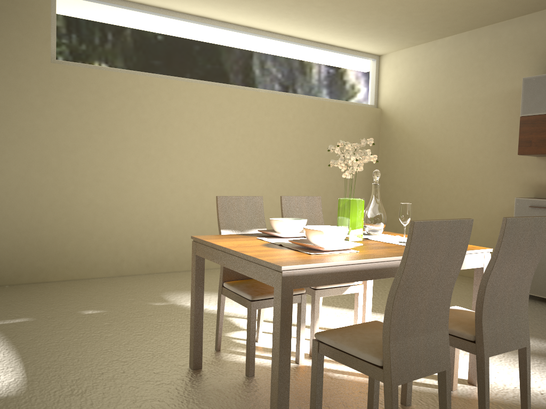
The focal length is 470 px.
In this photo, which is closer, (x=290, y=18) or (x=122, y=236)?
(x=122, y=236)

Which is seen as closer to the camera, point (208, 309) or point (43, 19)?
point (208, 309)

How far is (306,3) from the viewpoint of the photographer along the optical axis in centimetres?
502

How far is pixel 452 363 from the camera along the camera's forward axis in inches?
103

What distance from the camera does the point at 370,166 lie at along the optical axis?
6.97 meters

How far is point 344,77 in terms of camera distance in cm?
675

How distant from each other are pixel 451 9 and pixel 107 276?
15.3 ft

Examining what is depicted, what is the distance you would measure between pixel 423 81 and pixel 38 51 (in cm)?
464

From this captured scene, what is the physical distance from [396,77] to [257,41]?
2123 mm

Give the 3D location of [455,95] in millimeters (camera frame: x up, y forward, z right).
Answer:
(1363, 5910, 2282)

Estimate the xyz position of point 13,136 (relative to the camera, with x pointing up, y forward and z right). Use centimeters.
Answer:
(66, 456, -250)

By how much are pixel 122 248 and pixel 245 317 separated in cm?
198

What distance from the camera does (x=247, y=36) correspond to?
5.91 meters

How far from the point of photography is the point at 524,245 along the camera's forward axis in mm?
2104

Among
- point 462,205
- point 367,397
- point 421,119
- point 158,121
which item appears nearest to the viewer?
point 367,397

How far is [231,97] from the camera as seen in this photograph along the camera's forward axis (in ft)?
18.8

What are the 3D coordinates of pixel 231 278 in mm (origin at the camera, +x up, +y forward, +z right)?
(-477, 3055, -270)

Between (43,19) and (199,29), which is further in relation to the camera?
(199,29)

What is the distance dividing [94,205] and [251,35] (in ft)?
9.30

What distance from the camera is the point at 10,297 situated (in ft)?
13.8

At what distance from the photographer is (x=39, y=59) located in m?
4.63

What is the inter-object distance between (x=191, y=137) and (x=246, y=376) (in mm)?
3389

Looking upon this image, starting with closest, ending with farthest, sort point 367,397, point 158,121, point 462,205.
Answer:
1. point 367,397
2. point 158,121
3. point 462,205
